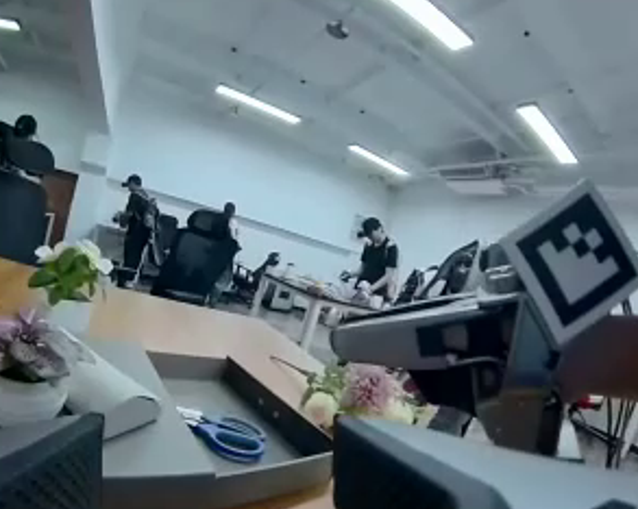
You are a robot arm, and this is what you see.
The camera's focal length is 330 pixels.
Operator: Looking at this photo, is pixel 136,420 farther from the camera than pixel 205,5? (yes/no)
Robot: No.
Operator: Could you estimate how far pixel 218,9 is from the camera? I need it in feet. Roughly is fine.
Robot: 10
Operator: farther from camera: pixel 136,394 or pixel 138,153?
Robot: pixel 138,153
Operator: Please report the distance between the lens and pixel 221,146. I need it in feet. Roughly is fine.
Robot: 16
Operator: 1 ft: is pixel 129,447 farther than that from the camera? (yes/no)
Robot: No.
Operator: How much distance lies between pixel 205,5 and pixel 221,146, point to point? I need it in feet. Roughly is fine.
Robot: 7
